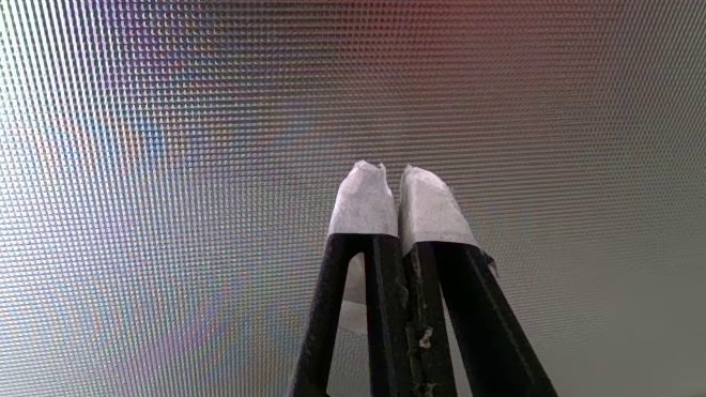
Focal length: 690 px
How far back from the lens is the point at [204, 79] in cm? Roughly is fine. That's 26 centimeters.
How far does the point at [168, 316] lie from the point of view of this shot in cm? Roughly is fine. That's 33 centimeters.
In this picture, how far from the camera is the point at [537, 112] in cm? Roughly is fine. It's about 30 centimeters away.
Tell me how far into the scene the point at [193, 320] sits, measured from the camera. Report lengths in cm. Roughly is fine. 33 centimeters.
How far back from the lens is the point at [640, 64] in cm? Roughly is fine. I'd say 29 centimeters.
